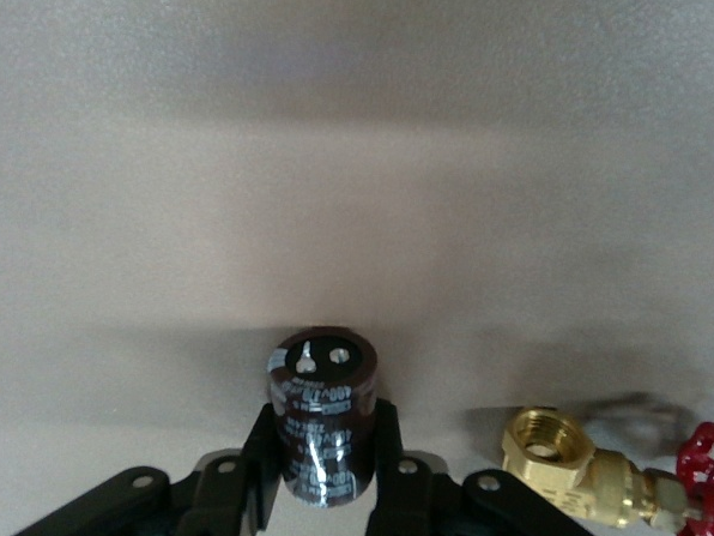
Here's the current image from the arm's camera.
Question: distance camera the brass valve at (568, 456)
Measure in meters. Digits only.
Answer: 0.141

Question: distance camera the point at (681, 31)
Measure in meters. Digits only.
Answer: 0.104

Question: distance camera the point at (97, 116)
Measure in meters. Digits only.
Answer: 0.115

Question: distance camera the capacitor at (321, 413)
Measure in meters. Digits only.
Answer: 0.121

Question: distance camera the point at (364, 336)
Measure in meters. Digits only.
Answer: 0.143

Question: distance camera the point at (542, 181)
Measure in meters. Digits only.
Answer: 0.120

